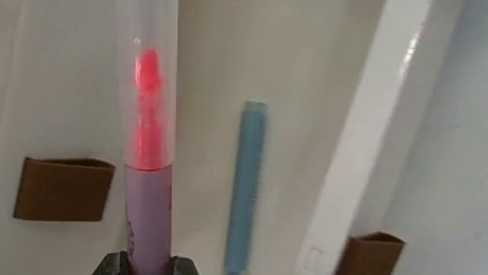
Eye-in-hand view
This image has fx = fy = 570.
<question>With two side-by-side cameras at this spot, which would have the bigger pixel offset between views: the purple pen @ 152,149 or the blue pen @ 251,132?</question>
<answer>The purple pen</answer>
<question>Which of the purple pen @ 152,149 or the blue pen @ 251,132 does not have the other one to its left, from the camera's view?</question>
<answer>The purple pen</answer>
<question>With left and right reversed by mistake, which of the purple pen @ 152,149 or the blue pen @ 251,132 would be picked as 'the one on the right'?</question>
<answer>The purple pen</answer>
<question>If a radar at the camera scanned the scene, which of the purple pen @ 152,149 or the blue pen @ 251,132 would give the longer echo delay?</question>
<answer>The blue pen</answer>
